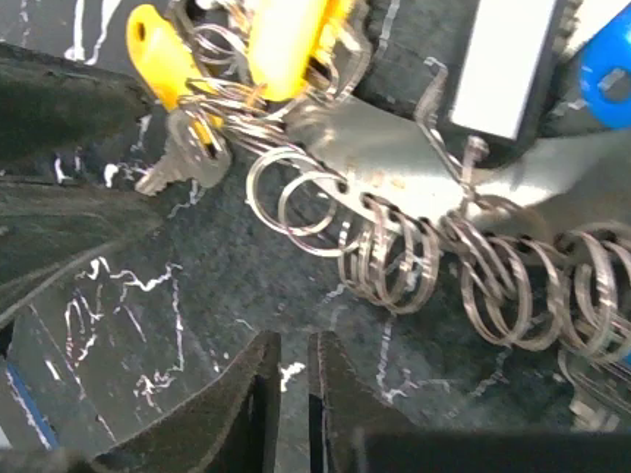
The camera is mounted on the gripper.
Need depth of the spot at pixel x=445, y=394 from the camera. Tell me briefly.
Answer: Close to 6.2 inches.
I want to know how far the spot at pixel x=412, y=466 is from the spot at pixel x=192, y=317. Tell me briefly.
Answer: 7.6 inches
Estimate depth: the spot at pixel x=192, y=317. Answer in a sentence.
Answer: That's 8.8 inches.
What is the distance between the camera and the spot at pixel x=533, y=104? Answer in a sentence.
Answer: That's 4.6 inches.
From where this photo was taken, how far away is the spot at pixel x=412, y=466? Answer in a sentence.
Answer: The camera is 1.4 inches from the spot at pixel x=412, y=466.
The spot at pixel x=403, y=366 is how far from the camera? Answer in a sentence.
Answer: The camera is 6.5 inches from the spot at pixel x=403, y=366.
